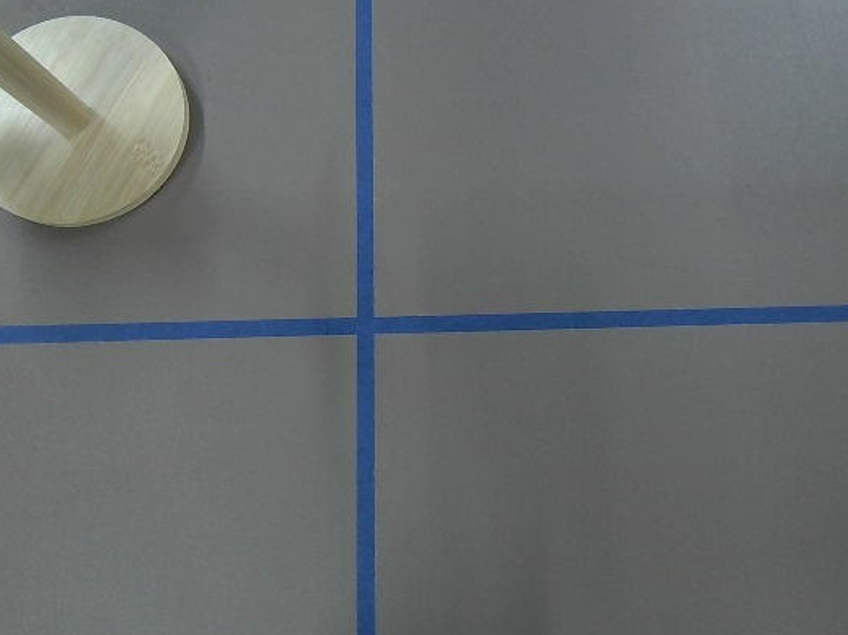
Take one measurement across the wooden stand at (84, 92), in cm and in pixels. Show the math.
True size ≈ 12.4 cm
Edges: (84, 18), (84, 224)
Size in pixels = 224 - 18 = 206 px
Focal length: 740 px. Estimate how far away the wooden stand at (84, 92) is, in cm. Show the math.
Distance = focal length * true size / size in pixels = 740 * 12.4 / 206 = 44.5 cm
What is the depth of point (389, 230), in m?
0.435
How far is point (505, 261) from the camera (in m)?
0.436
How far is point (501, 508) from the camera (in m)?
0.412
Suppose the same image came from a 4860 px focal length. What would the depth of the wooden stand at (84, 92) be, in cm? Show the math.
Distance = focal length * true size / size in pixels = 4860 * 12.4 / 206 = 292.5 cm
